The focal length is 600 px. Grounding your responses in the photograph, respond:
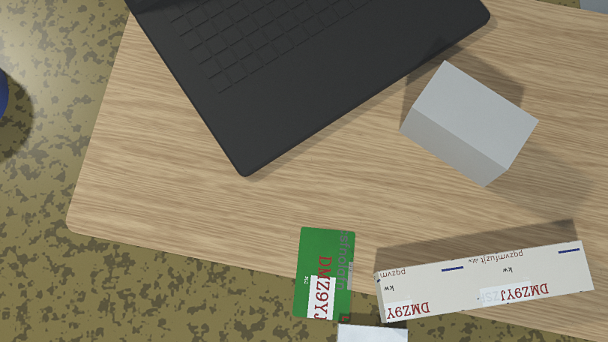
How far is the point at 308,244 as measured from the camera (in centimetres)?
58.5

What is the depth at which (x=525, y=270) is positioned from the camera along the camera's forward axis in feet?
1.794

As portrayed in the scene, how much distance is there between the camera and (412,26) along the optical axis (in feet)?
2.079

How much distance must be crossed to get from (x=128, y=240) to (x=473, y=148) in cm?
33.8

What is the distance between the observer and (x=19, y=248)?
583 millimetres

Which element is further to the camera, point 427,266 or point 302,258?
point 302,258

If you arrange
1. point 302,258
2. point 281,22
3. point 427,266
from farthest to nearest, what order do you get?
1. point 281,22
2. point 302,258
3. point 427,266

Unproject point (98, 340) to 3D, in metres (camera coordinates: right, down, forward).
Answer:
(-0.192, 0.159, 0.563)

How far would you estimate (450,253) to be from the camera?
1.922 feet

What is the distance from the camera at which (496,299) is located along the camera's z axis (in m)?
0.540

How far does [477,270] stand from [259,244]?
0.208 meters

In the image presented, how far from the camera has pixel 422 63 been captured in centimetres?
62.7

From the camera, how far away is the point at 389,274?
54.4cm

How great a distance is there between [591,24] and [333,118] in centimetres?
30.6

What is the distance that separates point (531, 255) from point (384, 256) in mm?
136

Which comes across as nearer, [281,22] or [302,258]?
[302,258]

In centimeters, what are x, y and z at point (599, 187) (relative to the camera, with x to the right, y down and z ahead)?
(30.0, 1.7, 60.5)

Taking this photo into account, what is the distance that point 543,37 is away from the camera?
64.6cm

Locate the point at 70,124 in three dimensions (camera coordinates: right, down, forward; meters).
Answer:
(-0.238, -0.048, 0.615)

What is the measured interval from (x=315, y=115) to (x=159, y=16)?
197 mm

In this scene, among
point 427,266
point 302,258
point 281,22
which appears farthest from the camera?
point 281,22

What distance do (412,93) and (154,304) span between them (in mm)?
335
